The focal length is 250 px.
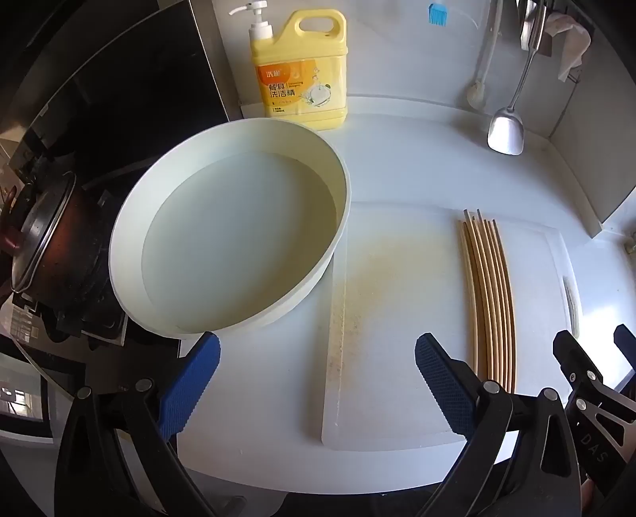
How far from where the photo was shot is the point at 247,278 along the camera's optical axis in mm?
246

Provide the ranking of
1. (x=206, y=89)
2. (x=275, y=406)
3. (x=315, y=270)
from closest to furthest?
(x=315, y=270) < (x=275, y=406) < (x=206, y=89)

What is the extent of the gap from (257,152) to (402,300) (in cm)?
28.2

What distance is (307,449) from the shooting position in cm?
18.8

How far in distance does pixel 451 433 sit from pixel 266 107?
1.644 ft

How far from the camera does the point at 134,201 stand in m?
0.255

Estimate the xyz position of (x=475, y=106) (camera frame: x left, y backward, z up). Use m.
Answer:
(-0.315, -0.333, 0.319)

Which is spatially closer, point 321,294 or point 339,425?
point 339,425

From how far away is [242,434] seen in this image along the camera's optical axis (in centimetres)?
19.7

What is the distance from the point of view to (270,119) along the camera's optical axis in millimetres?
277

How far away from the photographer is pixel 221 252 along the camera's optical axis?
26.1cm

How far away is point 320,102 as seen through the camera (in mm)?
323

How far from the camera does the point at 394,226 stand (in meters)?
0.275

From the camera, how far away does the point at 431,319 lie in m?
0.226

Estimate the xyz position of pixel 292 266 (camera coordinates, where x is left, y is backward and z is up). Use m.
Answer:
(0.026, -0.249, 0.000)

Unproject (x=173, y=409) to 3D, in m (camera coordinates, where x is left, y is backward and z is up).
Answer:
(0.048, -0.060, -0.048)

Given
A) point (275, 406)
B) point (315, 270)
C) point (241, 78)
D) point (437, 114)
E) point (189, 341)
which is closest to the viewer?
point (315, 270)

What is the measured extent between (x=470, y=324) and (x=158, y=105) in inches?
22.33

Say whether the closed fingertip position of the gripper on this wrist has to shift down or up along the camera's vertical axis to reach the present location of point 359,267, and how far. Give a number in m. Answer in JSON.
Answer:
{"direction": "up", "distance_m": 0.033}

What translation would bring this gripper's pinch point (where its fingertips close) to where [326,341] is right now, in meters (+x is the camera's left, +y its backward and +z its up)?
(-0.008, -0.102, -0.040)

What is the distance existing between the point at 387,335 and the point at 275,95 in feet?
1.193

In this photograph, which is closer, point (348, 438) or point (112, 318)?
point (348, 438)

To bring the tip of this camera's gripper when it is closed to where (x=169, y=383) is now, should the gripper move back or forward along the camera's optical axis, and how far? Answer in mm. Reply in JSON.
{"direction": "back", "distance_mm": 65}

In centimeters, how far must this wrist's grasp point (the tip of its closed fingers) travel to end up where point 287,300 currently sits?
5.0

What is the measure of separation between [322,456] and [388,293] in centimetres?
18.0

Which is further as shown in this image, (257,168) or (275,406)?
(257,168)
